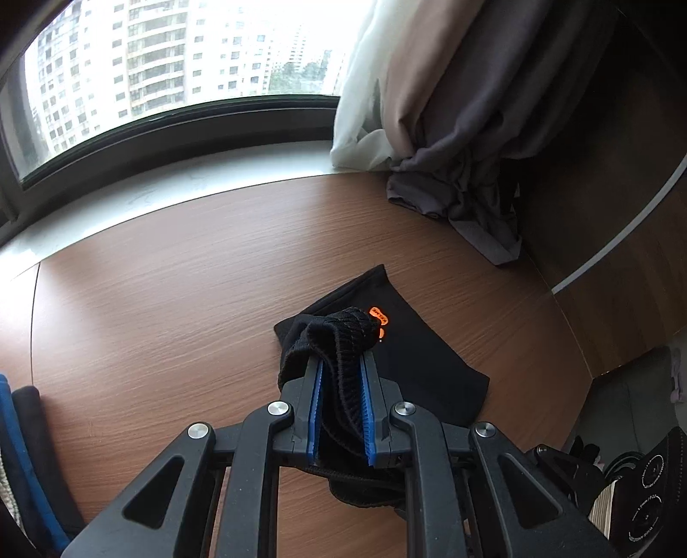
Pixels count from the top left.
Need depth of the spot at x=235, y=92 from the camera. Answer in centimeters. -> 31.2 cm.
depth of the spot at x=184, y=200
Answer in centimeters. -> It's roughly 29.9 cm from the lens.
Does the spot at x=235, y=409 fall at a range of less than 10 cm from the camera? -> no
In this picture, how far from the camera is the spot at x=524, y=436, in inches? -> Depth: 10.9 in.
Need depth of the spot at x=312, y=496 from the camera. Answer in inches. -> Its depth is about 7.3 in.
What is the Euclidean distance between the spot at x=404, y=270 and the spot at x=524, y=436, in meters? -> I'd say 0.315 m.
